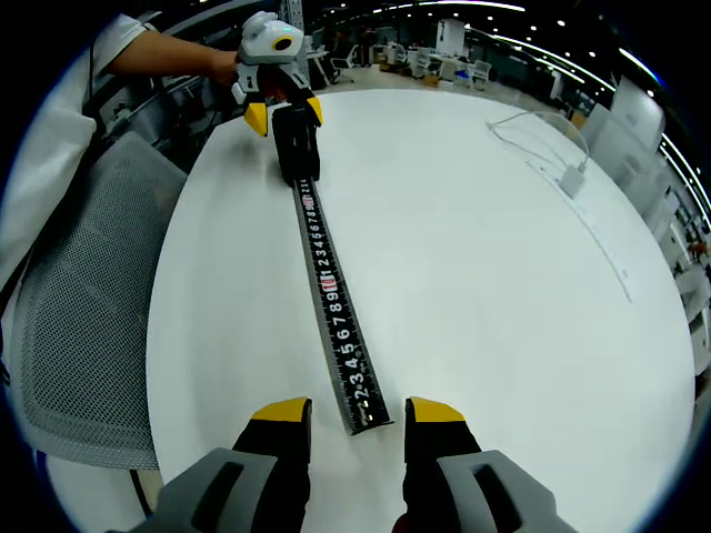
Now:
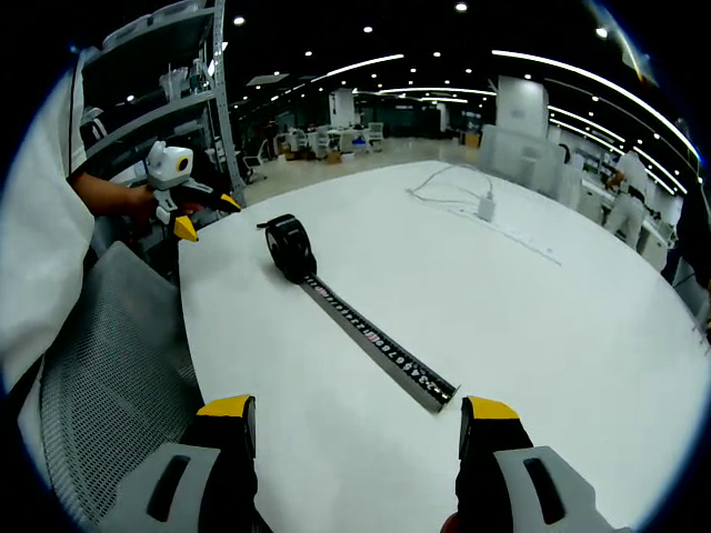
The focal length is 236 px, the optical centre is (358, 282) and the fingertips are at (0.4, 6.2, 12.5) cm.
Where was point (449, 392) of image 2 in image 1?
[377, 416]
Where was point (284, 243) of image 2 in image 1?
[283, 135]
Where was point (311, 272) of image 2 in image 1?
[311, 176]
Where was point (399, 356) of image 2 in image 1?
[345, 328]
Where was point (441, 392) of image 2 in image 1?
[368, 411]
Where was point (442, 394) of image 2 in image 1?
[367, 415]
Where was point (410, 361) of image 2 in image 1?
[355, 342]
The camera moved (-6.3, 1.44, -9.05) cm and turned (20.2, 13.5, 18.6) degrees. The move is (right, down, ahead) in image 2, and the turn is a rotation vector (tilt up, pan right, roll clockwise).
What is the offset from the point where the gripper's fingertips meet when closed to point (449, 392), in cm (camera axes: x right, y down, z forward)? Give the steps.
Match in image 1: (377, 416)
Lens distortion: noticeable, but triangulation still works here
Corrected for the turn = (377, 416) rotated by (-20.2, -13.5, -18.6) degrees = (390, 546)
Parallax in y = 546 - 392 = 154 px
Pixels from centre = 546 - 282 = 264 px
Depth = (focal length * move down - pixels from centre * move ahead) / parallax = (236 * 1.44 - 264 * (-9.05)) / 154 = (339.84 - (-2389.2)) / 154 = 2729.04 / 154 = 17.7 cm
Right of the camera: about 7.9 cm
Down from the camera: about 9.5 cm
From the fingertips = (right, down, depth) - fingertips = (7.9, 9.5, 17.7) - (0.4, 6.2, 12.5) = (7.5, 3.3, 5.2) cm
Between the fingers? no
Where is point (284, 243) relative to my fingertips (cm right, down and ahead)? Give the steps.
Match in image 1: (283, 135)
Lens distortion: too large to triangulate
Depth: about 30.0 cm
Right of the camera: about -9.7 cm
Down from the camera: about -5.1 cm
From the fingertips = (right, down, depth) - fingertips = (-9.7, -5.1, 30.0) - (0.4, 6.2, 12.5) = (-10.1, -11.3, 17.5) cm
Between the fingers? no
